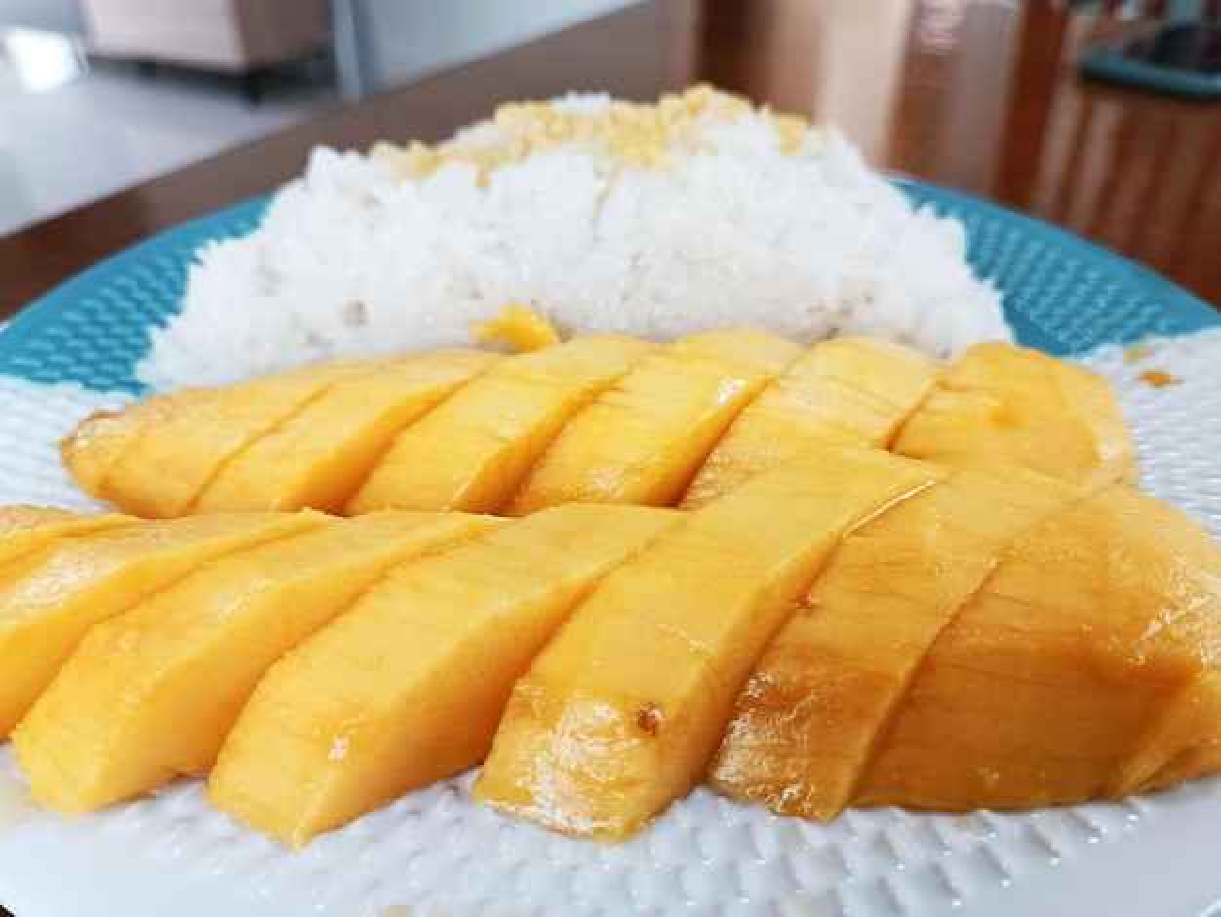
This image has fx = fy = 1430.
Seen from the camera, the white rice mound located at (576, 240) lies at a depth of 22.5 cm.
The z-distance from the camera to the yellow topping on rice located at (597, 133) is 24.4 cm.
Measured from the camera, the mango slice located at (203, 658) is 14.9 cm away.
